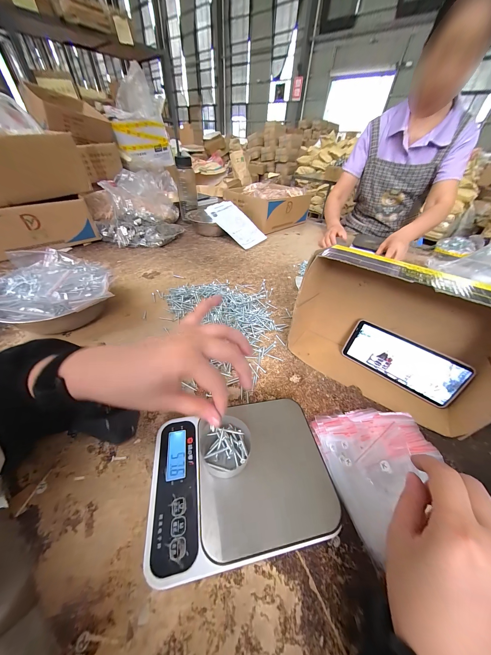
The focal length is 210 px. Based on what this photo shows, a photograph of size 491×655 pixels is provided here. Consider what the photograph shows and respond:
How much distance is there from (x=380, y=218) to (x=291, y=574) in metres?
1.190

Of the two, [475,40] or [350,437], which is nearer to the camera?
[350,437]

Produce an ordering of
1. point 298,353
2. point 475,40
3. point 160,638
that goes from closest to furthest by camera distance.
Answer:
point 160,638 < point 298,353 < point 475,40

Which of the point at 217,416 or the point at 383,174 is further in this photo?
the point at 383,174

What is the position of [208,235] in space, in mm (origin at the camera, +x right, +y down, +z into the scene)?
(-149, -373, 848)

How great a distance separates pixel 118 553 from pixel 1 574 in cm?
14.8

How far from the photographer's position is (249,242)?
2.598 feet

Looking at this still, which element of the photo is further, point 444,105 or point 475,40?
point 444,105

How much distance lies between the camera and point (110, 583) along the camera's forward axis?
0.188 m

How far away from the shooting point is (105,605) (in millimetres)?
179

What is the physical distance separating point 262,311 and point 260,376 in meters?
0.177

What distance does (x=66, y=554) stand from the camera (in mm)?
200

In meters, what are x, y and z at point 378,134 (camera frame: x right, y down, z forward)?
(0.518, -0.750, 0.813)

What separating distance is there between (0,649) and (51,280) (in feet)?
1.446

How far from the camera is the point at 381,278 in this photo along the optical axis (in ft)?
1.108

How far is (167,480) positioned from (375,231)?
121.1cm

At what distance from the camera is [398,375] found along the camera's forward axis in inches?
13.87

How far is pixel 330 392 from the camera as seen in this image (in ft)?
1.132

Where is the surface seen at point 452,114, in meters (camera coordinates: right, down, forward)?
(0.690, -0.710, 0.698)

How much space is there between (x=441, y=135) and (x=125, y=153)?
152.1 centimetres

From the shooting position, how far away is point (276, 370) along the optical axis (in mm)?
375

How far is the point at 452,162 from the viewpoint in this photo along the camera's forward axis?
2.440 feet

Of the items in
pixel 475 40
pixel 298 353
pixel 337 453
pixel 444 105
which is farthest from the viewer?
pixel 444 105
